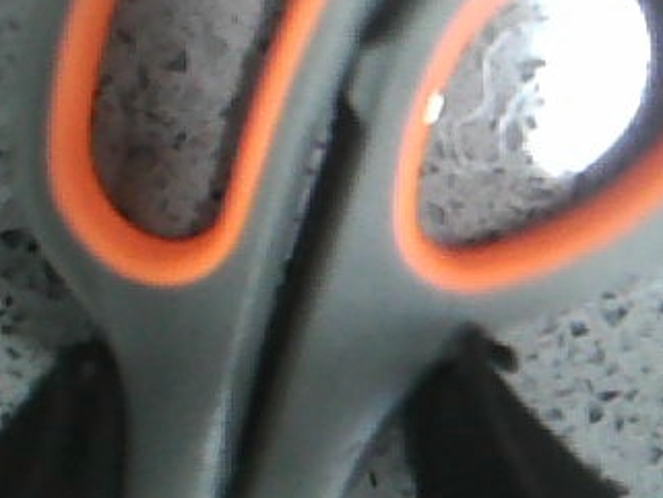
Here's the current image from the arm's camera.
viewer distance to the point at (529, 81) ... 0.122 m
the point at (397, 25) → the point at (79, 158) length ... 0.039 m
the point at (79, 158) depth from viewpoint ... 0.116 m
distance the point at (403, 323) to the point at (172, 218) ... 0.032 m
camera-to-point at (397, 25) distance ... 0.109 m
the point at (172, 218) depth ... 0.126 m
